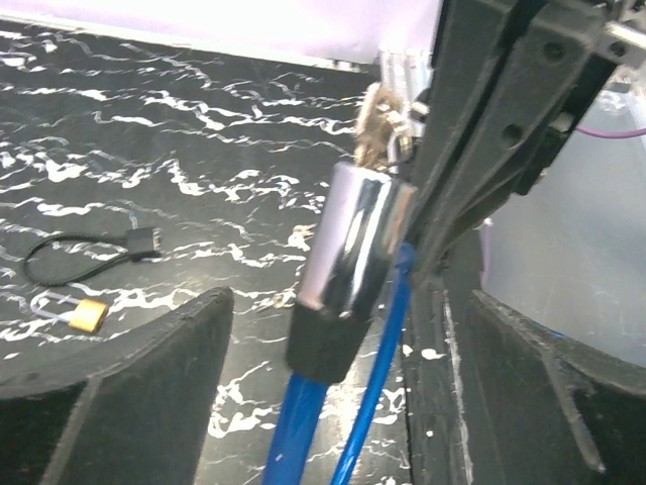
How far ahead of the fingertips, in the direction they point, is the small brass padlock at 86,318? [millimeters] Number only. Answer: 149
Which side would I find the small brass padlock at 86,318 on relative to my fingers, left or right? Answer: left
